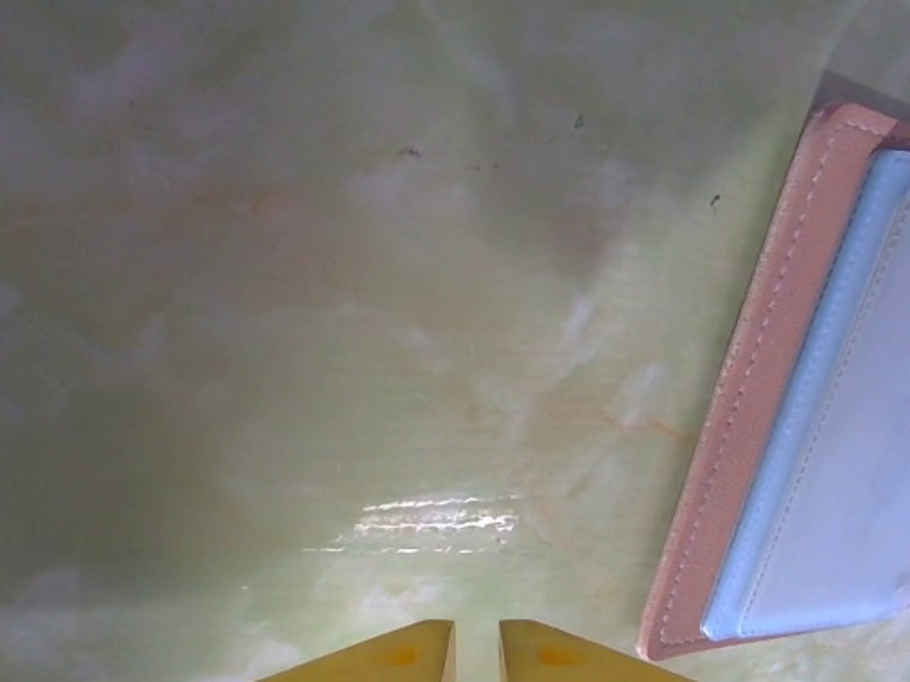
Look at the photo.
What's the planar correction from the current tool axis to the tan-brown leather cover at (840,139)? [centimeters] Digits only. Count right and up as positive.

(+5.9, +5.3)

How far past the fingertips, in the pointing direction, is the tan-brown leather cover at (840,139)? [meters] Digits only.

0.052

